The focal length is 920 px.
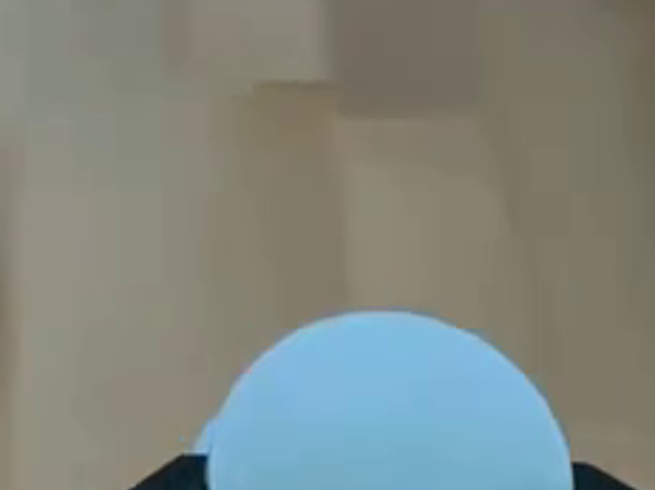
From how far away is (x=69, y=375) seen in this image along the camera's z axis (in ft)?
0.778

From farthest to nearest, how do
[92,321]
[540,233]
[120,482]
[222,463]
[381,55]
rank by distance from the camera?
[381,55]
[540,233]
[92,321]
[120,482]
[222,463]

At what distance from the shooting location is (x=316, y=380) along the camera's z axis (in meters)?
0.099

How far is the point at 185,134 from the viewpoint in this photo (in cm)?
27.9

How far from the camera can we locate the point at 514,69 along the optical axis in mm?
300

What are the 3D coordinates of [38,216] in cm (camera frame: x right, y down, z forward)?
(-8.2, -0.8, 26.1)

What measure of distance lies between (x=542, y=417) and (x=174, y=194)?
18.5 cm

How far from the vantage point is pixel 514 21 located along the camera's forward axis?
12.19 inches

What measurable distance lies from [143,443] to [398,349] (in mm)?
144

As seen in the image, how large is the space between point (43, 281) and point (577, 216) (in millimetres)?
154

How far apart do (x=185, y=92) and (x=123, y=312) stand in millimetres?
77

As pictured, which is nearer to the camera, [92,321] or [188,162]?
[92,321]

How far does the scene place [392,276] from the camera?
0.259 metres

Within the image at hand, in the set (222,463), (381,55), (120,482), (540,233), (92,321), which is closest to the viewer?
(222,463)

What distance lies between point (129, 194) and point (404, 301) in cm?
8.5

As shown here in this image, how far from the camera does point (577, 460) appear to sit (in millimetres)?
235

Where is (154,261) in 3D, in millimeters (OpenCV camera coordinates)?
(-48, 5, 256)

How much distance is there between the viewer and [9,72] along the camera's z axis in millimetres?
286

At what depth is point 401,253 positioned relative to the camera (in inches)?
10.34

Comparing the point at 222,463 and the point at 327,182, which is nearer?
the point at 222,463

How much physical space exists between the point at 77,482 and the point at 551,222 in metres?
0.151

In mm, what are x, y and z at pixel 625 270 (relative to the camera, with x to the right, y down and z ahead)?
(85, 8, 265)

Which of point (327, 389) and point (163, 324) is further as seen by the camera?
point (163, 324)
